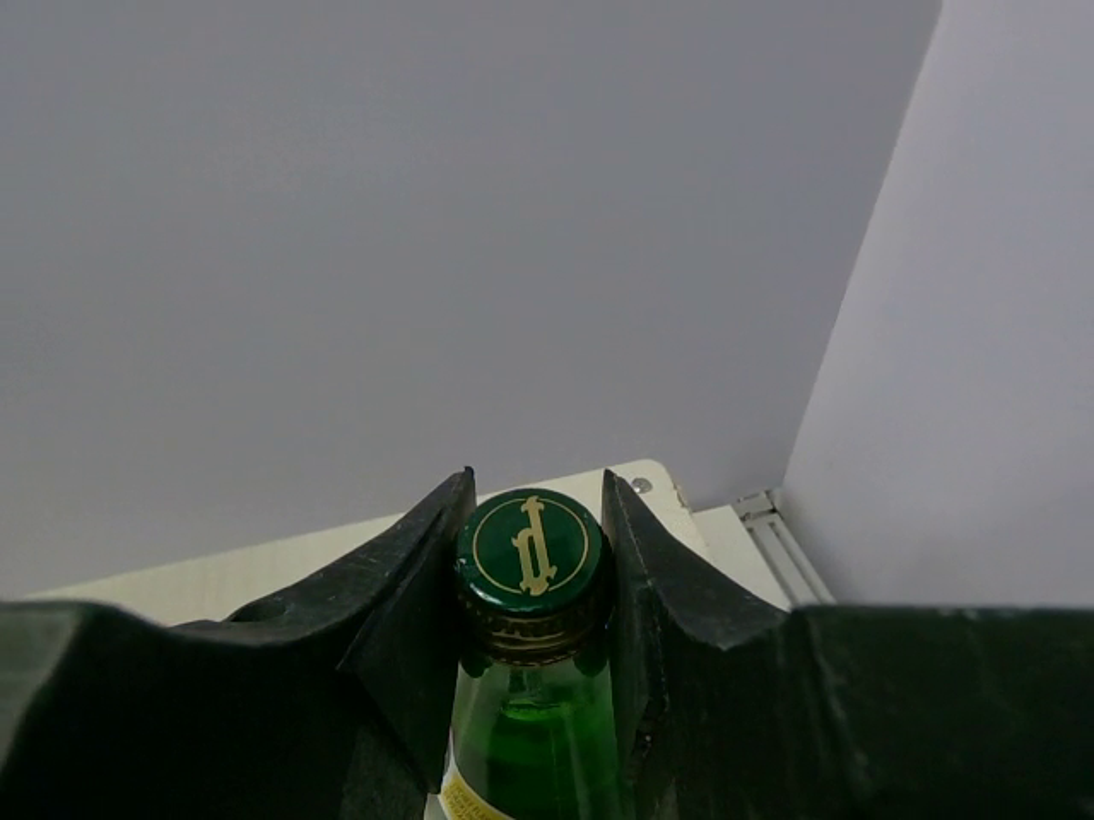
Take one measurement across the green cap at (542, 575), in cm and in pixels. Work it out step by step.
Real size ~ 1.9 cm
Edges: (457, 575), (604, 575)
Size in the image = 604 - 457 = 147 px
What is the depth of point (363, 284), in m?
0.50
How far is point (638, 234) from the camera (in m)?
0.54
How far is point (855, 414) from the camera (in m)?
0.68
